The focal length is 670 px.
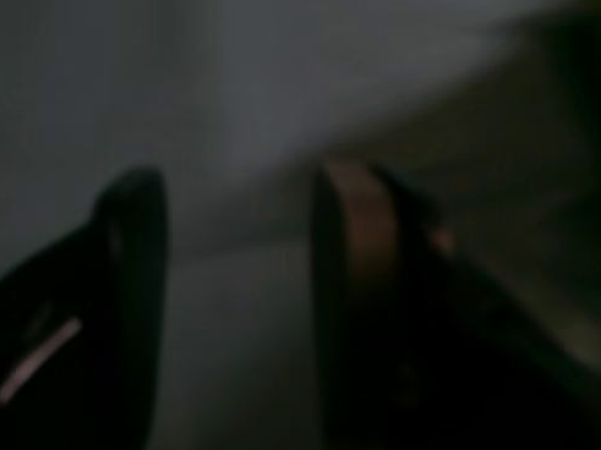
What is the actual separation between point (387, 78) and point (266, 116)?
0.044 meters

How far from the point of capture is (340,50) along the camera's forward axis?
225 millimetres

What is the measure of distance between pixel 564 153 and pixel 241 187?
115 mm

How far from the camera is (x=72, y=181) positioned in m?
0.196

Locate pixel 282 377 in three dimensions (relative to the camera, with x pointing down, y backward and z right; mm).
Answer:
(47, -202, -6)

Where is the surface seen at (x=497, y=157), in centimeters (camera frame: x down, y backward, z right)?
(-2.3, -23.3, 6.7)

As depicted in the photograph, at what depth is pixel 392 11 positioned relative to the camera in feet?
0.760

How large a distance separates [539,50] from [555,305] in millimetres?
89

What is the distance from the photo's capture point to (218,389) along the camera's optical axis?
0.197 meters

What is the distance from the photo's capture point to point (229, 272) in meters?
0.203

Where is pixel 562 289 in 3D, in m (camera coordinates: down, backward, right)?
(0.022, -0.231, 0.089)

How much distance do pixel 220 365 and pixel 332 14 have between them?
0.394 feet

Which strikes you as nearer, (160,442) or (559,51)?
(160,442)

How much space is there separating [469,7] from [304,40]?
0.061 metres

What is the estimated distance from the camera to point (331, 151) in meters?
0.218

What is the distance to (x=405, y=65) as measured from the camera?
0.229 metres

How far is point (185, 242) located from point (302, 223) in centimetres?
3.7

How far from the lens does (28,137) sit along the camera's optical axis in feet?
0.638

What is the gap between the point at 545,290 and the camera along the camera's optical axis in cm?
23.0
